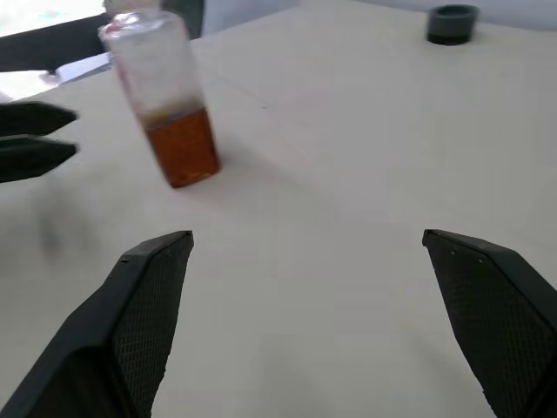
<question>Suppose someone exchanges the positions of the small dark cap located at (451, 22) and the drink located at (183, 144); where would the small dark cap located at (451, 22) sit relative to the drink located at (183, 144) in the photo, right or left?</question>
<answer>left</answer>
<question>Suppose the drink located at (183, 144) and the small dark cap located at (451, 22) trade spots. Would the drink located at (183, 144) then be the one farther left in the image?</question>
<answer>no</answer>
<question>To make 'the small dark cap located at (451, 22) is ___ the camera than the drink located at (183, 144)' false, which would you put in the blank, closer to or farther from?</question>
<answer>closer to</answer>
<question>Suppose both were swapped for identical balls at the same spots. Which ball would appear tinier, the small dark cap located at (451, 22) or the drink located at (183, 144)?</question>
<answer>the small dark cap</answer>
